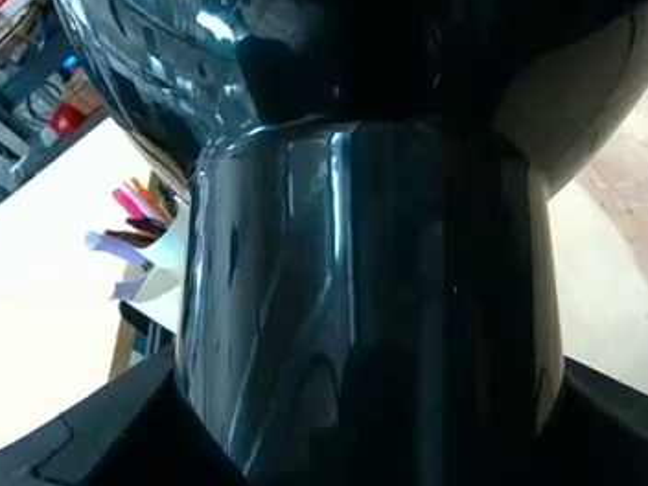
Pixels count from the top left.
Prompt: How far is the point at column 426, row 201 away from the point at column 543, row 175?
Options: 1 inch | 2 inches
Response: 1 inch

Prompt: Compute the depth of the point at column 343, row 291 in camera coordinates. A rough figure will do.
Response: 3 inches.

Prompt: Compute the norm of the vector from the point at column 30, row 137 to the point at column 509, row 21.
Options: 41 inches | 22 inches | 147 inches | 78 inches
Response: 147 inches

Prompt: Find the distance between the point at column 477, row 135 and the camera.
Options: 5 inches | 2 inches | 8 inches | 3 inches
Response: 3 inches

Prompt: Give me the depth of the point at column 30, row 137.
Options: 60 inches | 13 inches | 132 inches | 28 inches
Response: 132 inches

